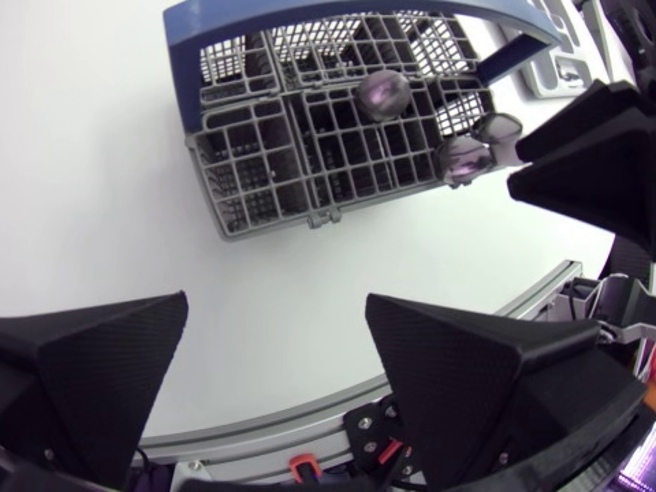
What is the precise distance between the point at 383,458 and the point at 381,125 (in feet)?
1.086

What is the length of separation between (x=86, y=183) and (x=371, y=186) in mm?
264

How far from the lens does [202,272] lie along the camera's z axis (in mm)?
270

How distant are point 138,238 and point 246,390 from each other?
0.189 meters

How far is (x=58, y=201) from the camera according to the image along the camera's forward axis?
22.2 centimetres

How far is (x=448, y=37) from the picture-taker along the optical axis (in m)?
0.191

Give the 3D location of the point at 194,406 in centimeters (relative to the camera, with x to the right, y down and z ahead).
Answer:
(-13.5, 17.7, 27.9)

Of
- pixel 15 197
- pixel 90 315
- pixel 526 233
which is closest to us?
pixel 90 315

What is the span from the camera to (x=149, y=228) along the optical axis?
0.830 ft

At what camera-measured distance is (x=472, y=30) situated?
333 mm

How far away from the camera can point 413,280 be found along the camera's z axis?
32.9 centimetres

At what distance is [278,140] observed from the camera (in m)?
0.170

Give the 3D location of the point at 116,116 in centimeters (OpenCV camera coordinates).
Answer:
(-20.3, -12.6, 23.2)

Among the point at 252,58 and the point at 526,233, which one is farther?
the point at 526,233

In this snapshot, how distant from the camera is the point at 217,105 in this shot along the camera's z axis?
5.94 inches

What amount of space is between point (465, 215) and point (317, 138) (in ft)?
0.802

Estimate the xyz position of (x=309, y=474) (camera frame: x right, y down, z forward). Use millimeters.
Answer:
(-8, 242, 262)

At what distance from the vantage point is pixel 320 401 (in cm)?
31.0

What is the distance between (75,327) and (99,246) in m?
0.257

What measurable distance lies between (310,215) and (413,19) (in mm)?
171

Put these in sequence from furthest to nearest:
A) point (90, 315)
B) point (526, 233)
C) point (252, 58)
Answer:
point (526, 233) → point (252, 58) → point (90, 315)

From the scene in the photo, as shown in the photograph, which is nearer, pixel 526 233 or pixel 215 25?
pixel 215 25

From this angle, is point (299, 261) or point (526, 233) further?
point (526, 233)
